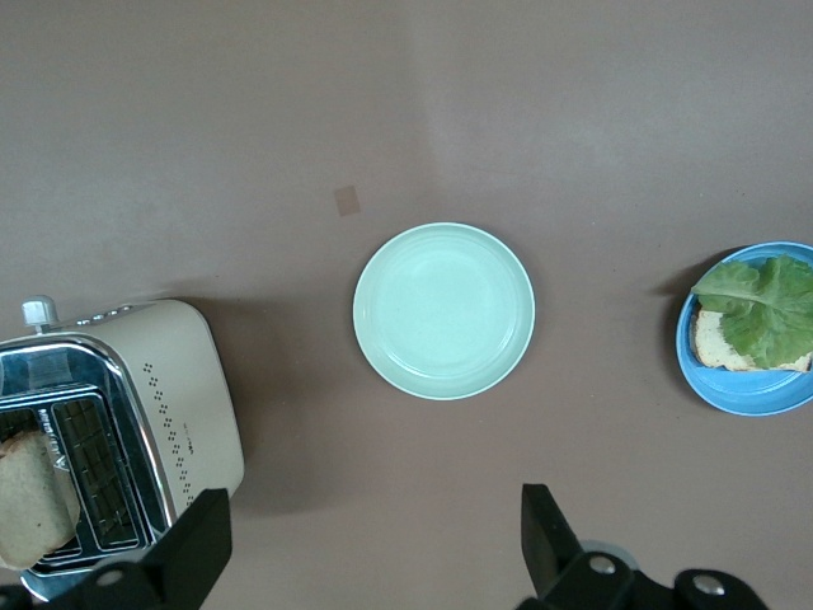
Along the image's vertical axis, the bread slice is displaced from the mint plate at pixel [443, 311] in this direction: down.
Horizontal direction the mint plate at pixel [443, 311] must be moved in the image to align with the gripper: left.
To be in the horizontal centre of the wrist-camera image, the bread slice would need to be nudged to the right.
